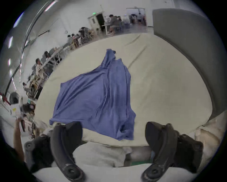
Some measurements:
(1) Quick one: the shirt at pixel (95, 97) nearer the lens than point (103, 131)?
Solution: Nope.
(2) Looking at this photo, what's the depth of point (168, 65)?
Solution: 33.1 centimetres.
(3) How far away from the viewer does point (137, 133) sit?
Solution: 21.1 centimetres.
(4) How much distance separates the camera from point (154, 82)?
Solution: 30.0 centimetres.
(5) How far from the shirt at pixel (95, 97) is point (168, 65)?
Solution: 50.5 centimetres.
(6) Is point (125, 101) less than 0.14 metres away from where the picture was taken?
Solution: Nope.
